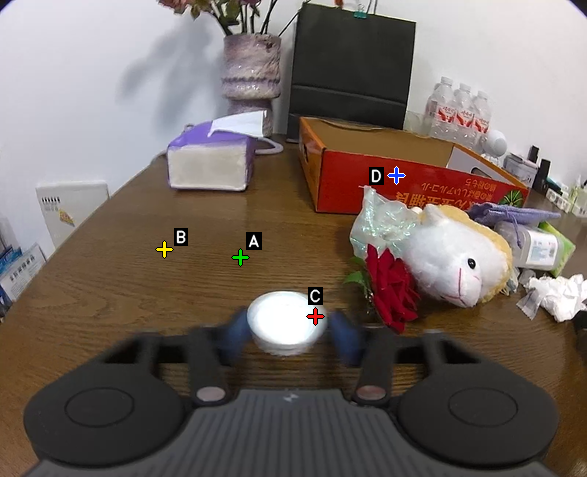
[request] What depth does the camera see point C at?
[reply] 15 centimetres
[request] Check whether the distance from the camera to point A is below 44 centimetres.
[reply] Yes
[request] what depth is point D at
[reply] 27 centimetres
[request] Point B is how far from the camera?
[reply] 22 centimetres
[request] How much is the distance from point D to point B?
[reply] 24 centimetres
